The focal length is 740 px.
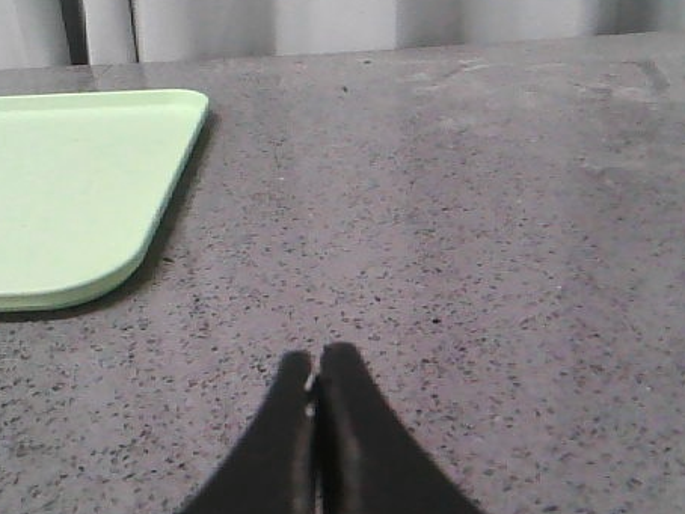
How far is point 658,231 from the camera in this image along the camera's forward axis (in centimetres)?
33.6

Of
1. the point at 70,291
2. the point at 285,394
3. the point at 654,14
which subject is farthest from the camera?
the point at 654,14

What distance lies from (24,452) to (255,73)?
428 mm

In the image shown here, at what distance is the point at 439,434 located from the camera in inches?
9.12

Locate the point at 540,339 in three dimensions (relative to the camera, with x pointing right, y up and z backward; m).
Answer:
(0.070, -0.029, -0.271)

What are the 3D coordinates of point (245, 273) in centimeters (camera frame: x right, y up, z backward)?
(-4.2, -0.7, -31.8)

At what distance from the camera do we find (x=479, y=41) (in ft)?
2.19

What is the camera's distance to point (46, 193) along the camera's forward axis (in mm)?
395

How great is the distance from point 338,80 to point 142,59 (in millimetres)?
198

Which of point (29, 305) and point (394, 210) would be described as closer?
point (29, 305)

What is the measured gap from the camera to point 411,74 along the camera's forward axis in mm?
577

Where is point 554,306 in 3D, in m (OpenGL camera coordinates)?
(0.080, -0.019, -0.288)

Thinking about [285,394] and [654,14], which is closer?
[285,394]

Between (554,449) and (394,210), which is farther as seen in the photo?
(394,210)

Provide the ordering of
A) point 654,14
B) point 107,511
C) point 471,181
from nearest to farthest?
point 107,511 → point 471,181 → point 654,14

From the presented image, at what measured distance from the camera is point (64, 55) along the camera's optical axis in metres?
0.66

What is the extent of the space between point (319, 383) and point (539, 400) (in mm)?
159

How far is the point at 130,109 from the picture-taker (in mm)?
517

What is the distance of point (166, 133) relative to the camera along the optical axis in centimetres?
47.2

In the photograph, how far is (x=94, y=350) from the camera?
27.5 cm

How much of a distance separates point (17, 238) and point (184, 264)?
0.291 ft

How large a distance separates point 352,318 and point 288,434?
0.20 m

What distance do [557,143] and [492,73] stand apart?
6.13 inches
